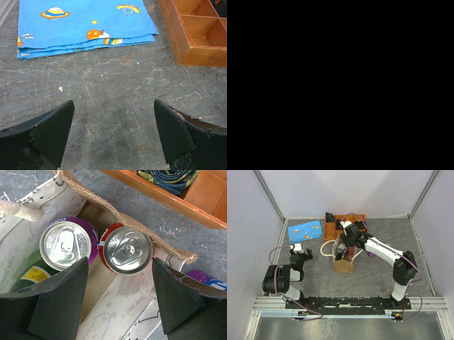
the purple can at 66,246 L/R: left
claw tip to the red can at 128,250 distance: 20mm
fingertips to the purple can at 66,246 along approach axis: 19mm
